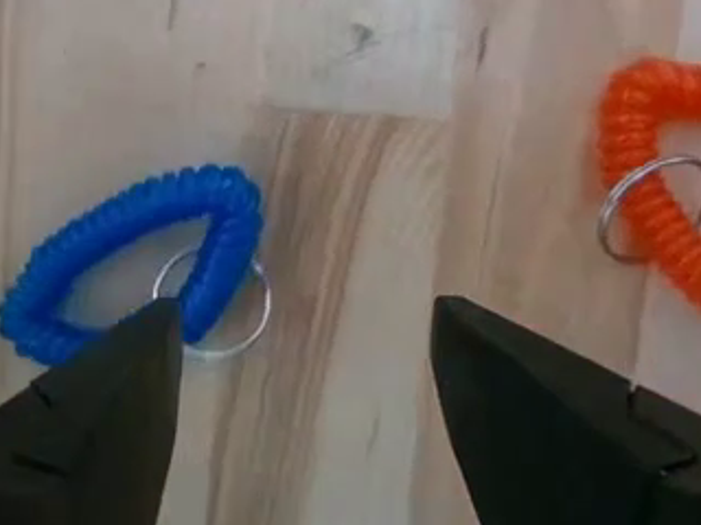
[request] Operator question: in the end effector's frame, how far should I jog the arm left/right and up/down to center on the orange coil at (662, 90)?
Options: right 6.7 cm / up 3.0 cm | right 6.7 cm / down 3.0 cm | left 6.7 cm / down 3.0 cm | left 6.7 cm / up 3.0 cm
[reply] right 6.7 cm / up 3.0 cm
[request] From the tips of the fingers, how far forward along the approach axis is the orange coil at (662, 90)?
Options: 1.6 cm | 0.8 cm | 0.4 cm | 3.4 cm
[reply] 3.4 cm
